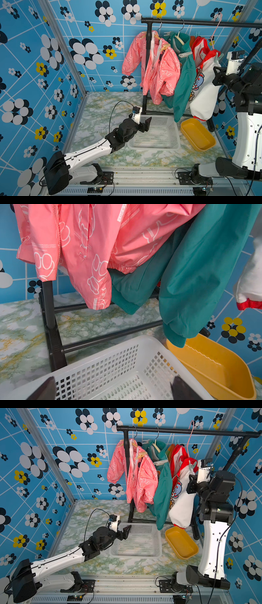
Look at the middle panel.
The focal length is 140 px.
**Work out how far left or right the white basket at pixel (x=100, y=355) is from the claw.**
It comes to 2.3 cm left.

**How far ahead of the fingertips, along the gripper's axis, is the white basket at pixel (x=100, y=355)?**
I'd say 16.7 cm.

